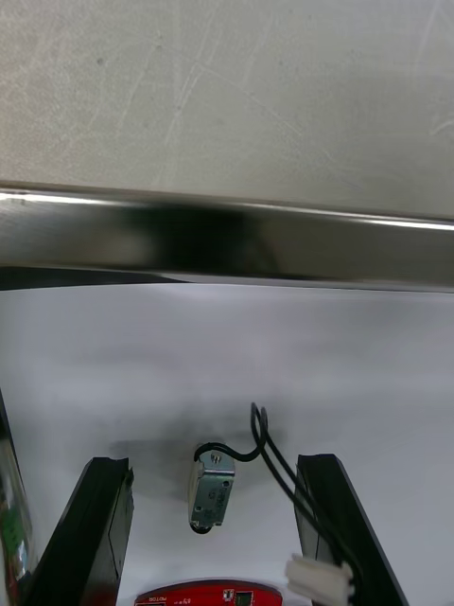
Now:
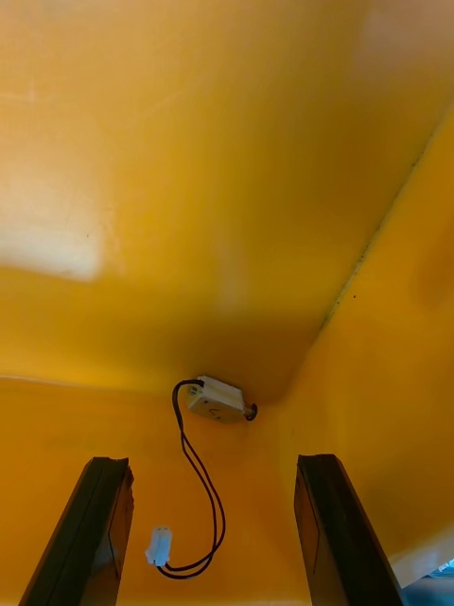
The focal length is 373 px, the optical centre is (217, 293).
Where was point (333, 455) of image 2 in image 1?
on the gripper
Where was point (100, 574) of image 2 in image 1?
on the gripper
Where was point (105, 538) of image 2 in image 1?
on the gripper
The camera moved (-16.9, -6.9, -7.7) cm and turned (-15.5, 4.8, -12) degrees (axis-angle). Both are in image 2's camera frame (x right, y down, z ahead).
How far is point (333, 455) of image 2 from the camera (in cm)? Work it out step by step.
Match in image 1: it moves with the camera, so can't triangulate
Estimated depth ~ 9.5 cm
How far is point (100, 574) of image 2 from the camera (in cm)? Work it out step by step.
Match in image 1: it moves with the camera, so can't triangulate
Estimated depth ~ 7.4 cm
